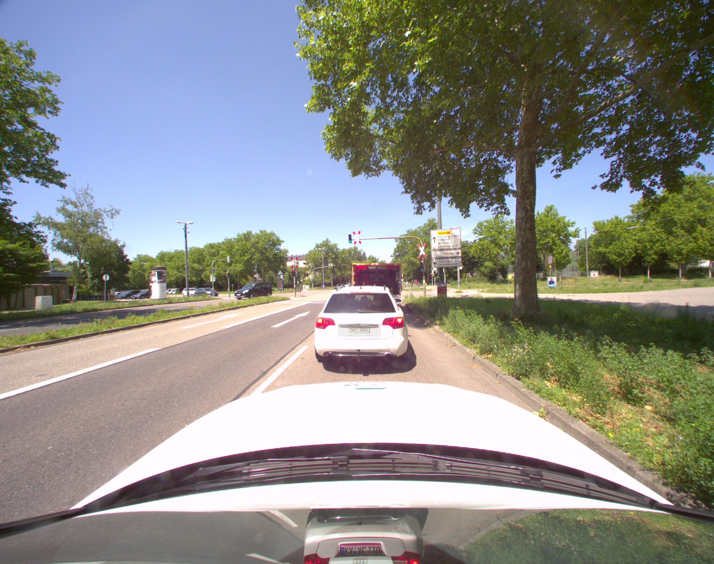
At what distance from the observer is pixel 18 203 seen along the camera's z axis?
41.9ft

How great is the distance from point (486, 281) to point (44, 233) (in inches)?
2472

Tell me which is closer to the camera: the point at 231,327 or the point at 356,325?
the point at 356,325

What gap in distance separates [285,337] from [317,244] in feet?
241

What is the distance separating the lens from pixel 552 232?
47.1m

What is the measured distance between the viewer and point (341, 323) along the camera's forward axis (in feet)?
14.7

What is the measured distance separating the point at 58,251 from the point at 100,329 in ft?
113

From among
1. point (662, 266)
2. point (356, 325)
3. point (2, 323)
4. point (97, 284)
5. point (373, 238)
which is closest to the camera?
point (356, 325)

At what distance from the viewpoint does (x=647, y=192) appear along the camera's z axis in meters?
9.22

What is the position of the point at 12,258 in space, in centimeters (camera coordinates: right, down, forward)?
(-2721, -169, 2081)

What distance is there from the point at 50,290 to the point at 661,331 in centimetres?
4950

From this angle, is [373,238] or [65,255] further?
[65,255]

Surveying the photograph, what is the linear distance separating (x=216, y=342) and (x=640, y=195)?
14428 mm

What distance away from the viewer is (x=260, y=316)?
1249cm

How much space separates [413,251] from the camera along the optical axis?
64.8 meters

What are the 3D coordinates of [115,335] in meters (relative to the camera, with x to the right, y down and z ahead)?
(-7.82, 1.71, 8.46)

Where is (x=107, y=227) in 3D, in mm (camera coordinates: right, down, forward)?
(-31560, -6460, 33092)

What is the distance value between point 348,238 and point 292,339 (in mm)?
19651

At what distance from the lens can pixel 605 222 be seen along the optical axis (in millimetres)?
47961

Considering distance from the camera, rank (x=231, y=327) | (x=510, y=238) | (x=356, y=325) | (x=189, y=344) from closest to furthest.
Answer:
(x=356, y=325) < (x=189, y=344) < (x=231, y=327) < (x=510, y=238)

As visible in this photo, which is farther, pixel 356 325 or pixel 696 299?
pixel 696 299

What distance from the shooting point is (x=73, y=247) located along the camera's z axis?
31.2 meters

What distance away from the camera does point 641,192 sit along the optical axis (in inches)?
360
